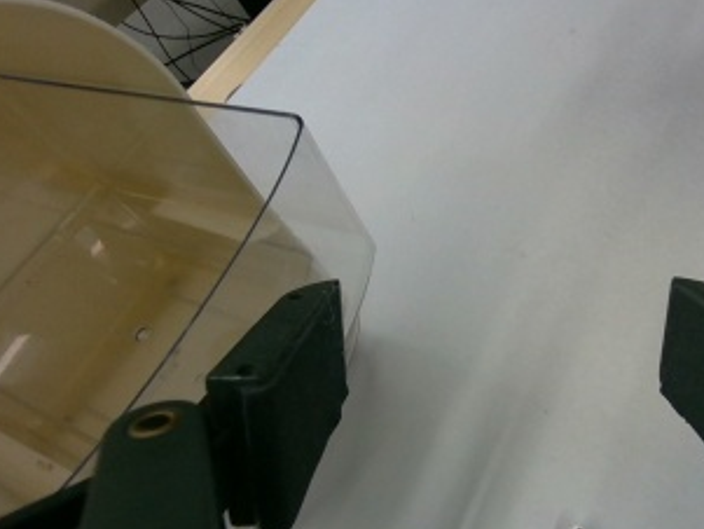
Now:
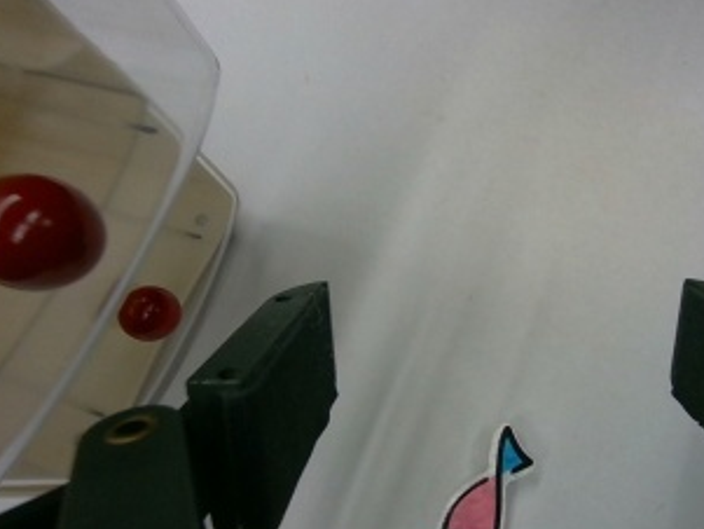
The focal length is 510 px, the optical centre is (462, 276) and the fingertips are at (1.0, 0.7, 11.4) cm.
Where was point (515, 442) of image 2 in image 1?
out of view
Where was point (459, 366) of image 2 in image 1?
[537, 471]
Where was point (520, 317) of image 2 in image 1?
[590, 430]
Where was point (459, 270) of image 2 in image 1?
[537, 386]
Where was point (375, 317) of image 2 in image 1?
[464, 423]
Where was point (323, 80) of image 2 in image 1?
[426, 221]
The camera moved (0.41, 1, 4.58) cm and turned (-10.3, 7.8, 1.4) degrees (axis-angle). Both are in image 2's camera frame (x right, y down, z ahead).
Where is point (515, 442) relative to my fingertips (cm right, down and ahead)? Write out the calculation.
Same point in image 1: out of view, so can't triangulate
Depth by eye ~ 18.2 cm
Right of the camera = (x - centre x) * depth / focal length = (515 - 462) * 18.2 / 510 = 1.9 cm
Down from the camera = (y - centre y) * depth / focal length = (442 - 276) * 18.2 / 510 = 5.9 cm
Offset = (right, down, depth) - fingertips = (1.9, 5.9, 18.2) - (1.0, 0.7, 11.4) = (0.9, 5.2, 6.8) cm
If I closed now, would that point be between the fingertips? no
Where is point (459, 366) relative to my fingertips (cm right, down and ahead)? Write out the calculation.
Same point in image 1: (537, 471)
Lens distortion: small
Without the rotation = (537, 471) rotated by (10.3, -7.8, -1.4) degrees = (468, 369)
Disparity in x = 468 - 459 = 9 px, too small to triangulate
Depth by eye ~ 19.7 cm
Right of the camera = (x - centre x) * depth / focal length = (459 - 462) * 19.7 / 510 = -0.1 cm
Down from the camera = (y - centre y) * depth / focal length = (366 - 276) * 19.7 / 510 = 3.5 cm
Offset = (right, down, depth) - fingertips = (-0.1, 3.5, 19.7) - (1.0, 0.7, 11.4) = (-1.1, 2.8, 8.3) cm
If I closed now, would that point be between the fingertips? no
